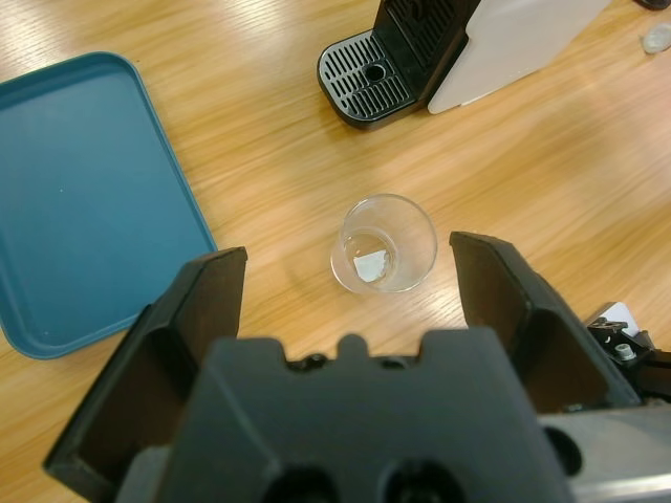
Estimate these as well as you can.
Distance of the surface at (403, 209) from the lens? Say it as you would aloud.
twenty-nine centimetres
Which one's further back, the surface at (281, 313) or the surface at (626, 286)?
the surface at (626, 286)
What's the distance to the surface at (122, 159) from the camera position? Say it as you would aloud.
twenty-seven centimetres
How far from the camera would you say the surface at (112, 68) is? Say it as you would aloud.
twenty-eight centimetres
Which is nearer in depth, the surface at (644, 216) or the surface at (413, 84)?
the surface at (413, 84)
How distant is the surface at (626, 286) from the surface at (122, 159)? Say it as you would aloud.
fifty-three centimetres
